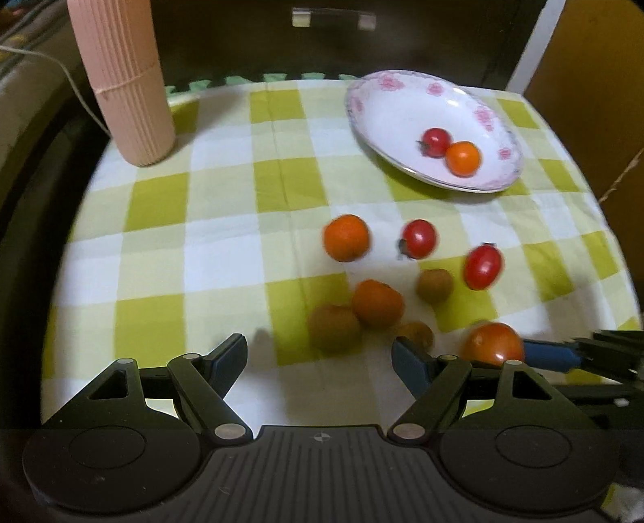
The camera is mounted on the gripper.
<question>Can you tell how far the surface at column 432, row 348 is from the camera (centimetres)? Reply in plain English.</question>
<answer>In this image, the depth of the surface at column 432, row 348 is roughly 19.0 centimetres.</answer>
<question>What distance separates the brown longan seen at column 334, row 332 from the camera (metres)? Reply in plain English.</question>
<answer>From the lens, the brown longan seen at column 334, row 332 is about 0.169 metres away.</answer>
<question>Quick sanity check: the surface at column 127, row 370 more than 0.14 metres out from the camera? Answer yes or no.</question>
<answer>No.</answer>
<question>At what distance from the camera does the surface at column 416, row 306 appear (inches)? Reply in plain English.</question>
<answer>The surface at column 416, row 306 has a depth from the camera of 8.0 inches.</answer>
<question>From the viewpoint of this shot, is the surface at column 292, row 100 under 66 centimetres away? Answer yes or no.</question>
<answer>Yes.</answer>
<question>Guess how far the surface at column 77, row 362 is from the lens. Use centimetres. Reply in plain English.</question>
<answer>Seen from the camera, the surface at column 77, row 362 lies at a depth of 15.2 centimetres.</answer>
